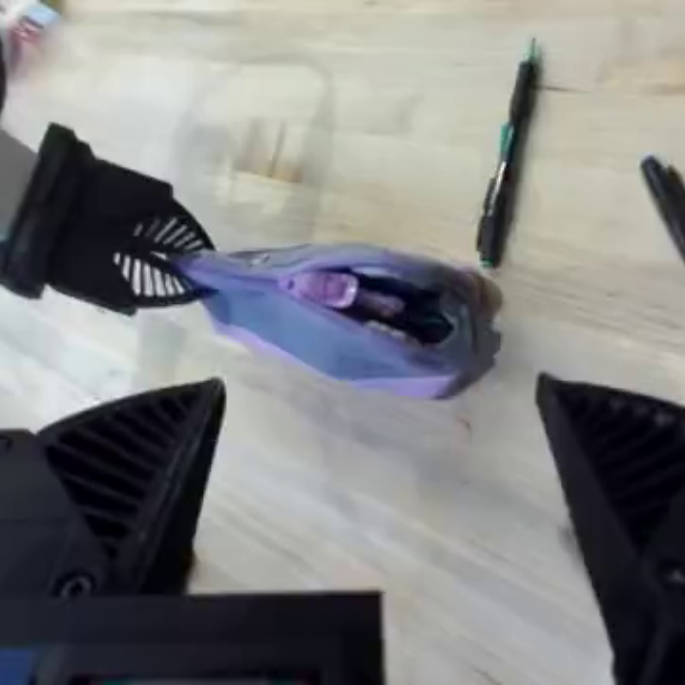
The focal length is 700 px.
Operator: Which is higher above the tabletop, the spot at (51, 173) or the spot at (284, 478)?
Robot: The spot at (51, 173)
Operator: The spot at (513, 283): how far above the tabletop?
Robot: About 0.0 cm
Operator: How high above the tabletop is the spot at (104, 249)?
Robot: About 13.2 cm
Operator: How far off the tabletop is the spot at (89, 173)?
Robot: About 14.7 cm
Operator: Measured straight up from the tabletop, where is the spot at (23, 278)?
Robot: About 17.1 cm
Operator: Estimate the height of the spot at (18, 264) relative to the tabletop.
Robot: About 17.5 cm
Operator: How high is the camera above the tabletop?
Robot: About 37.8 cm
